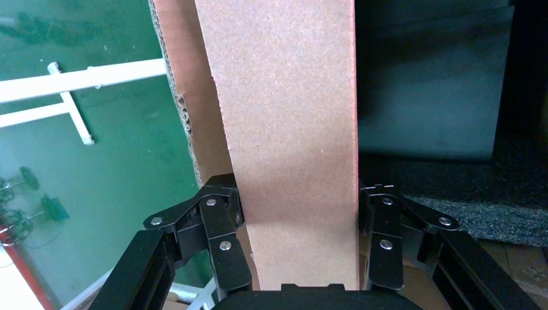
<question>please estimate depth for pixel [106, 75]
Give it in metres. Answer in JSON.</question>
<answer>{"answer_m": 0.75}</answer>
